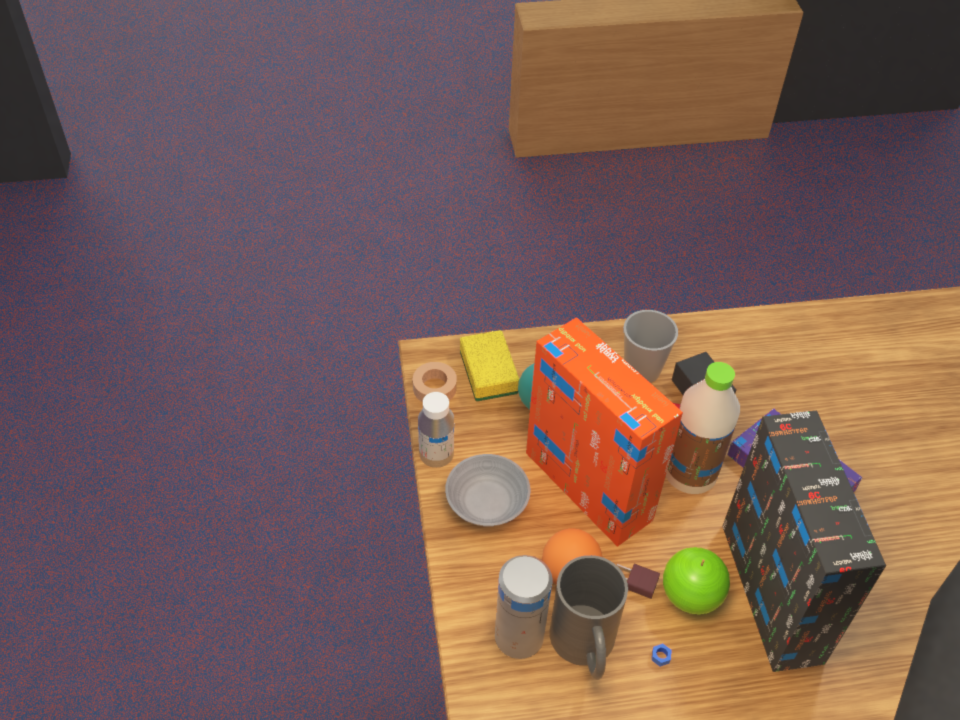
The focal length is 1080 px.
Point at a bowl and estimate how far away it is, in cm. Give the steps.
Position in the image: (487, 489)
Endpoints: (445, 490), (529, 490)
Span in pixels = 529 - 445 = 84 px
Actual span ≈ 9.8 cm
Depth = focal length * actual span / span in pixels = 1080 * 9.8 / 84 = 126.0 cm
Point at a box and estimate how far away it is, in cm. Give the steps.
Position in the image: (600, 430)
Endpoints: (534, 363), (661, 490)
Span in pixels = sqrt((661 - 534)^2 + (490 - 363)^2) = 180 px
Actual span ≈ 20.0 cm
Depth = focal length * actual span / span in pixels = 1080 * 20.0 / 180 = 120.0 cm
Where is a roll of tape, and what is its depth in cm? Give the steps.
Position in the image: (432, 373)
Endpoints: (413, 382), (456, 382)
Span in pixels = 456 - 413 = 43 px
Actual span ≈ 5.4 cm
Depth = focal length * actual span / span in pixels = 1080 * 5.4 / 43 = 135.6 cm
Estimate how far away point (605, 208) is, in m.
3.00
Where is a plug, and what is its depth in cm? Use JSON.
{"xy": [641, 580], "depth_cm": 119.6}
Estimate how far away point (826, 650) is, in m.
1.12
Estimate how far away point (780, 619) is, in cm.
110.8
